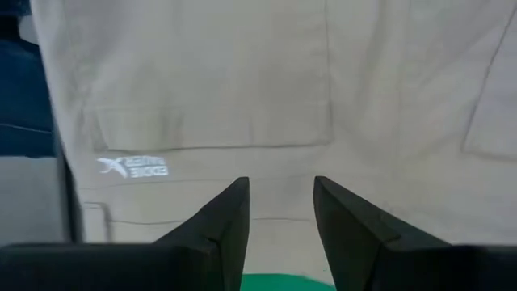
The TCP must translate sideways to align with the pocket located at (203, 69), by 45 millimeters left.
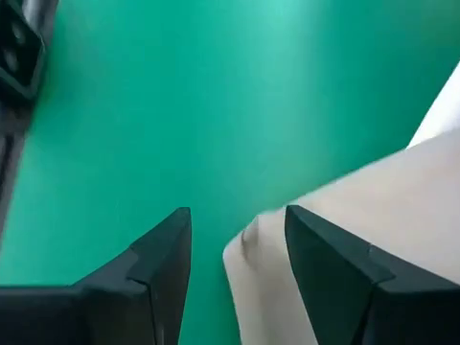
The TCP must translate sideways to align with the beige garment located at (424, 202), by 97 millimeters right.
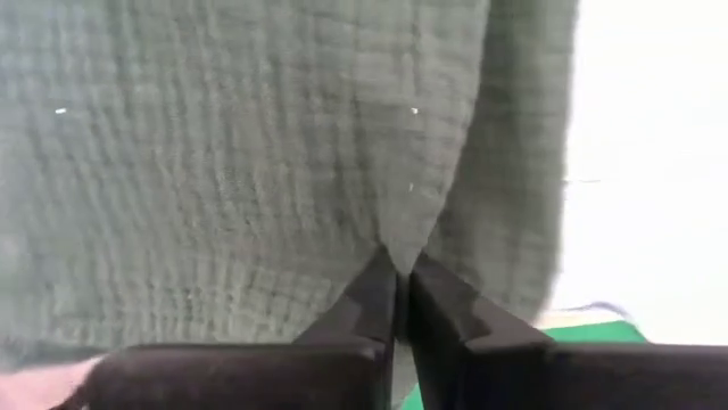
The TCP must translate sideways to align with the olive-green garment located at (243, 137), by 43 millimeters left.
